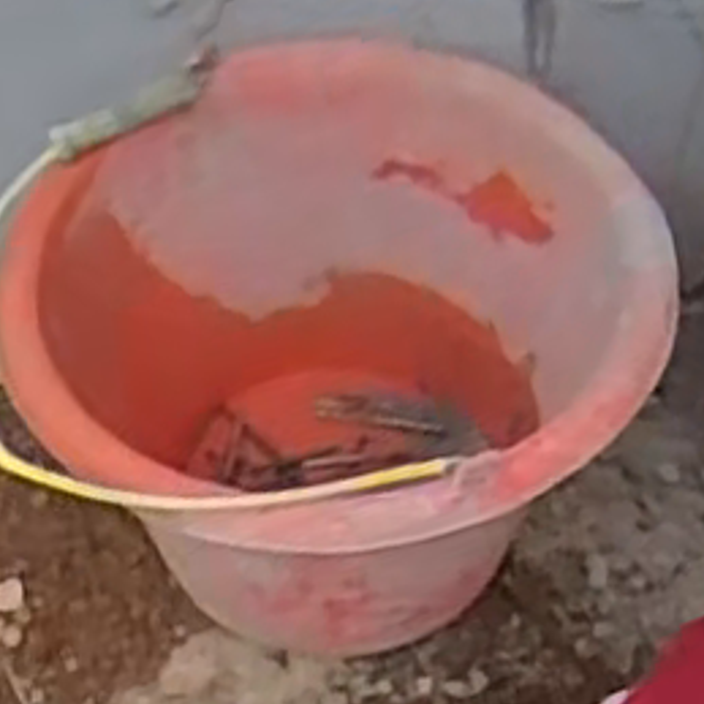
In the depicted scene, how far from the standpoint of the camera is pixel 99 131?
822 millimetres

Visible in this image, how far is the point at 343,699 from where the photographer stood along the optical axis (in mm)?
879

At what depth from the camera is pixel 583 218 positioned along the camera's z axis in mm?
843

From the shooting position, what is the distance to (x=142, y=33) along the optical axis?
2.955 feet

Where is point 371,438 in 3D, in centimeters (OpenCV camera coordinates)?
(1.1, 4.9, 97.0)

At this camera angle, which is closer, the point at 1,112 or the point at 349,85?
the point at 349,85

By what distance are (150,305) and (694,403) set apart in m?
0.33

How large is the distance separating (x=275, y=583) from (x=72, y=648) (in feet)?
0.55

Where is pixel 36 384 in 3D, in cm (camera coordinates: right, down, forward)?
(-14.4, 1.5, 78.9)

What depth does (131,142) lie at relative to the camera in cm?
83.3

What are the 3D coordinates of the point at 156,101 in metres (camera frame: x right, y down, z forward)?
(-0.096, -0.121, 0.860)

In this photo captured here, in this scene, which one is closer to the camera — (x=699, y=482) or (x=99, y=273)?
(x=99, y=273)

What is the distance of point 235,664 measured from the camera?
2.885 ft

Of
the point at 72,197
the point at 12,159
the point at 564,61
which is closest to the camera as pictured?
the point at 72,197

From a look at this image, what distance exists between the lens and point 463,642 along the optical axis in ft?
2.96

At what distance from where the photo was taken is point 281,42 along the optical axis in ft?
2.80

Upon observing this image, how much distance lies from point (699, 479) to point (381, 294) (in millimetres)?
225

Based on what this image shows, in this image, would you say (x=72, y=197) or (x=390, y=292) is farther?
(x=390, y=292)

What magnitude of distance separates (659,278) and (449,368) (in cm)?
24.2

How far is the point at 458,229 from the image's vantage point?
92.7 centimetres

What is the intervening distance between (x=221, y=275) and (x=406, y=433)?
139mm

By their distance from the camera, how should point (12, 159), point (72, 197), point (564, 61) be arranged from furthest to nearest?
point (12, 159), point (564, 61), point (72, 197)

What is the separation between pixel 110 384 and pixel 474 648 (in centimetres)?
23.7
